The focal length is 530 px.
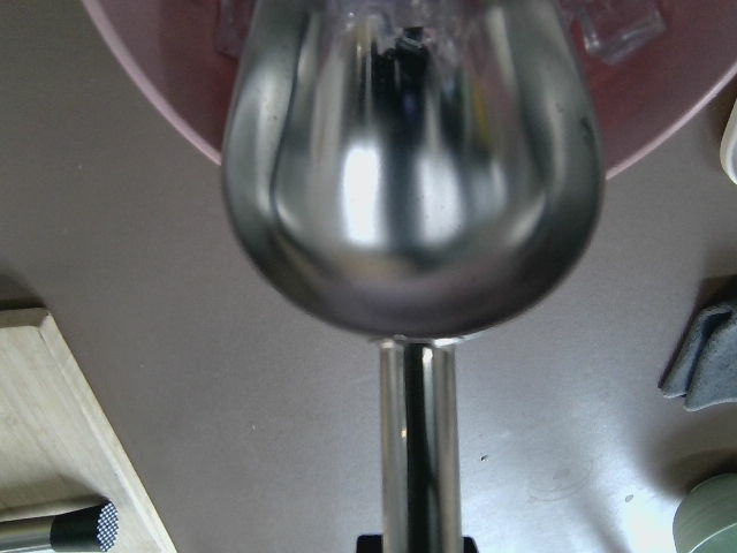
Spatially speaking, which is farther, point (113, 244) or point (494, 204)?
point (113, 244)

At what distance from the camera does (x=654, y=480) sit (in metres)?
0.51

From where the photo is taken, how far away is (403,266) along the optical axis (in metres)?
0.13

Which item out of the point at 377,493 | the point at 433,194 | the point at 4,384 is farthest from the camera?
the point at 377,493

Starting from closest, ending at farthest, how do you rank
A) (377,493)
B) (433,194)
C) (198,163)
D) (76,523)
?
(433,194), (198,163), (76,523), (377,493)

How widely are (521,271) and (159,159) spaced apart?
0.19 m

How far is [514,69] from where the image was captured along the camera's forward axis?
0.14 m

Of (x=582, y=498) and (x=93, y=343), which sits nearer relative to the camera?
(x=93, y=343)

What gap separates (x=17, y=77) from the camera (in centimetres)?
22.3

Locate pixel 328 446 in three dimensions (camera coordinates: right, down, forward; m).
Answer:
(-0.031, 0.131, 0.405)

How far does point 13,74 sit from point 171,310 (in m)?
0.14

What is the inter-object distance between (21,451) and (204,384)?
0.404 ft

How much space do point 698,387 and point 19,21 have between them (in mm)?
472

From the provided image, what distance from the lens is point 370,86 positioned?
130 mm

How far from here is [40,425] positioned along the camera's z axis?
0.33 meters

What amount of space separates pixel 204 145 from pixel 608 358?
0.33m

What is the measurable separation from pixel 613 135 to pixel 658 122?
0.047 feet

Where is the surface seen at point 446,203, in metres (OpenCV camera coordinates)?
(0.018, -0.017, 0.128)

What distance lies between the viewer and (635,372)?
40.0cm

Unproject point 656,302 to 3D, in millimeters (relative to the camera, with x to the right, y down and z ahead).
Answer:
(192, 18, 355)

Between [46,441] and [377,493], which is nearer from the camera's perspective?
[46,441]

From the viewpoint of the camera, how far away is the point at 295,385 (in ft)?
1.18

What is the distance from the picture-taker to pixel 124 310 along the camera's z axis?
303 mm
